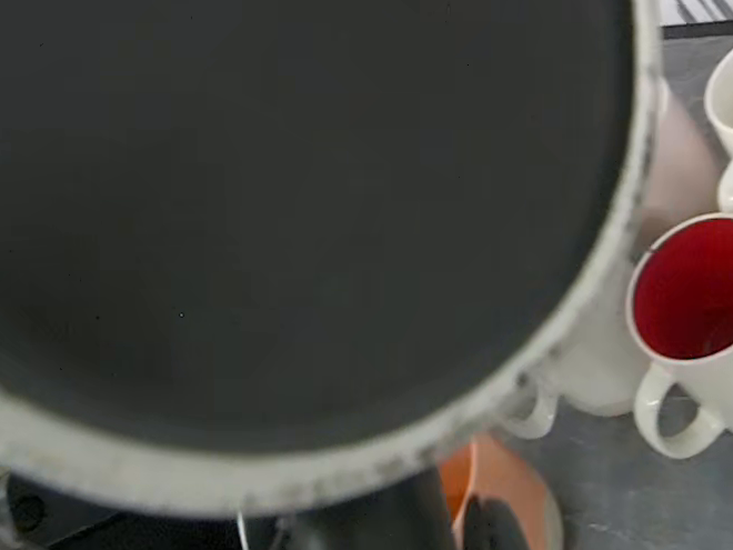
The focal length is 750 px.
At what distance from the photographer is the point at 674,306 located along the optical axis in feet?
1.406

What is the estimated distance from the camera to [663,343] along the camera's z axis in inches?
16.33

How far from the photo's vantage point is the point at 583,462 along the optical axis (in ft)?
1.614

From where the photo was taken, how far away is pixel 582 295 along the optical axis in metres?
0.067

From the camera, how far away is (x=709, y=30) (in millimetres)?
626

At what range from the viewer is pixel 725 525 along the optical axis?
408 mm
